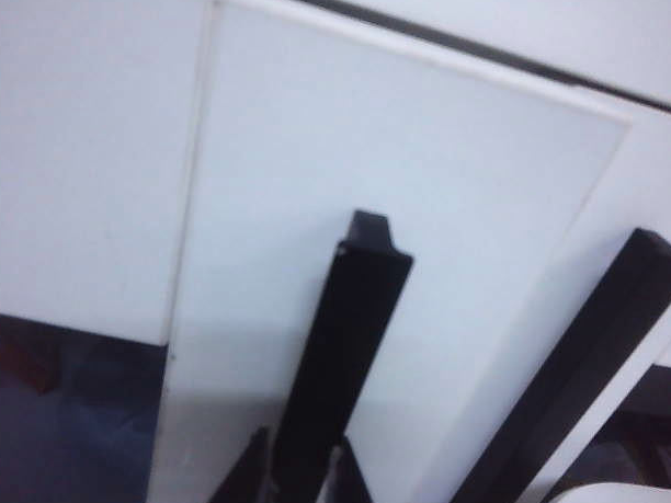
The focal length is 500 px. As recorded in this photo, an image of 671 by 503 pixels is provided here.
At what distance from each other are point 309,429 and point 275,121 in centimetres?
5.9

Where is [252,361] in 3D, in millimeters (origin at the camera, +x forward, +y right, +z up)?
(116, -19, -26)

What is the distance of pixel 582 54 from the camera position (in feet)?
0.283

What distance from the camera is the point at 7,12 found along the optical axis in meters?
0.080

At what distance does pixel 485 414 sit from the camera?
0.139 meters

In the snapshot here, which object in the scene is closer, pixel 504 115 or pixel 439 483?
pixel 504 115

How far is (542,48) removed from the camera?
0.086m

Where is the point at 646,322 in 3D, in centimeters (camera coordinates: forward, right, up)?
(10.8, 6.8, -1.6)

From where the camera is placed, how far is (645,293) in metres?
0.106

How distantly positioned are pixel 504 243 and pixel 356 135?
0.135ft

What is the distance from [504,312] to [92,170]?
0.093 m

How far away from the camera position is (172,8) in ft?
0.264

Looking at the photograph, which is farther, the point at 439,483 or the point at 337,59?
the point at 439,483

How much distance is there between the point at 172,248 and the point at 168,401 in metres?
0.043

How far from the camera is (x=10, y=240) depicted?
10.2 cm

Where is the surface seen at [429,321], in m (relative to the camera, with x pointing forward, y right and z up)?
(0.119, 0.023, -0.017)

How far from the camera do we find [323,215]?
0.334 ft

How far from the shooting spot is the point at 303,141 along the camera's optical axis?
0.308 feet

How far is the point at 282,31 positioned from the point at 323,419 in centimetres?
7.1

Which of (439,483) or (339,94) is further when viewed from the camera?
(439,483)
